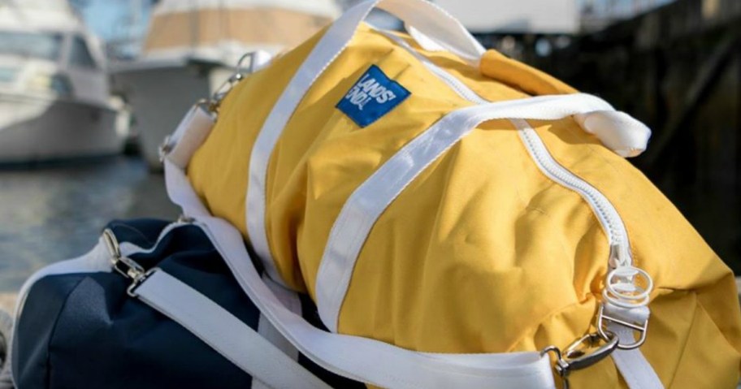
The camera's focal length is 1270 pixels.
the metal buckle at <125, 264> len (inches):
2.4
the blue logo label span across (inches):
2.2
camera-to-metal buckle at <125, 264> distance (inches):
45.9
